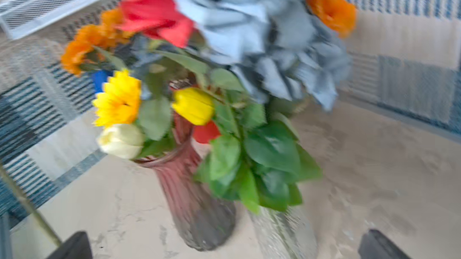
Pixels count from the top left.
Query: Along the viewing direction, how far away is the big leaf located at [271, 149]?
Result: approx. 10.8 inches
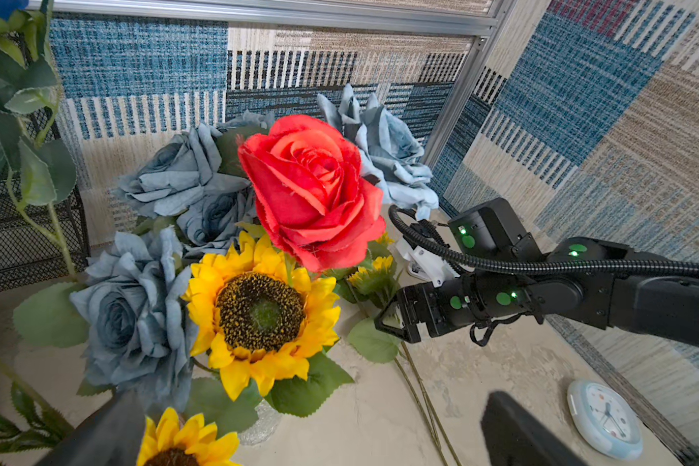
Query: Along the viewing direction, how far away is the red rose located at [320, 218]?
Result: approx. 6.5 inches
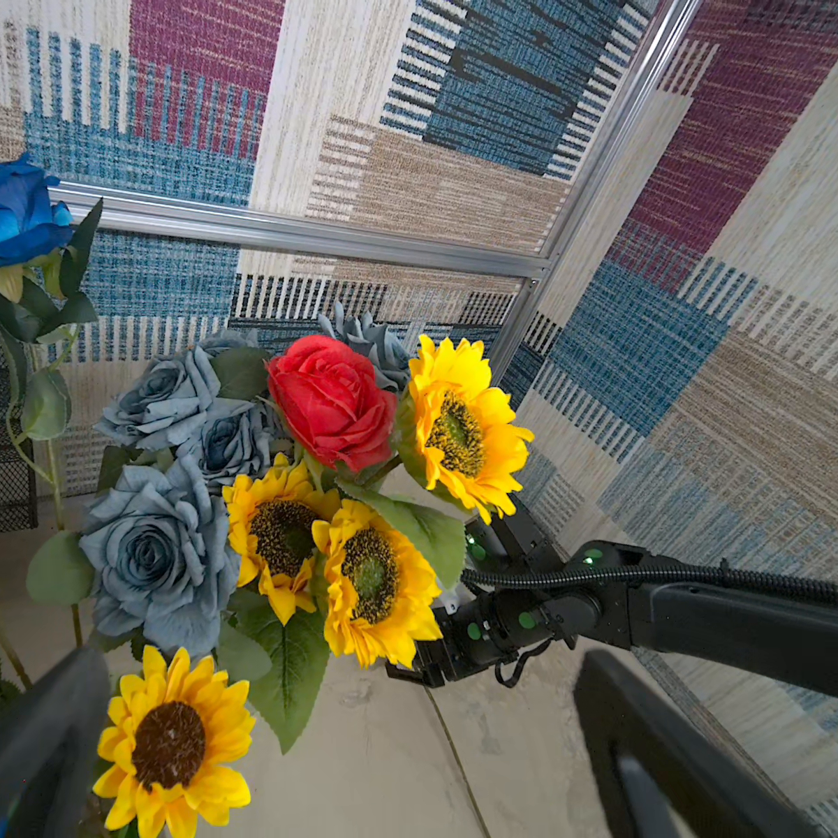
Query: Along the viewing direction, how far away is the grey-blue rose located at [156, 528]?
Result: approx. 9.5 inches
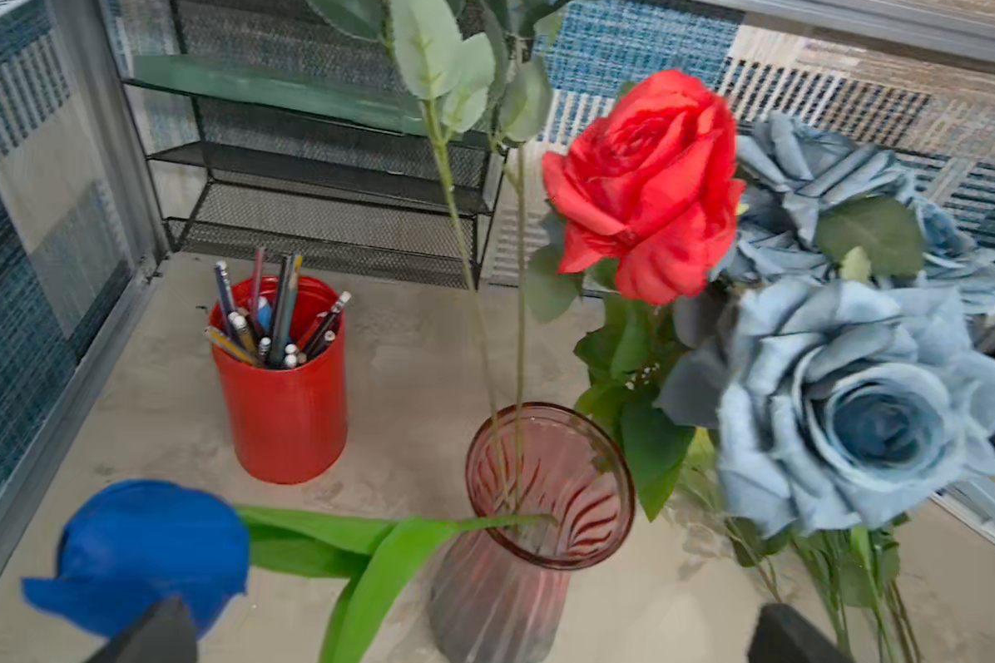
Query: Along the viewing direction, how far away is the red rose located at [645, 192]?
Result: approx. 8.8 inches
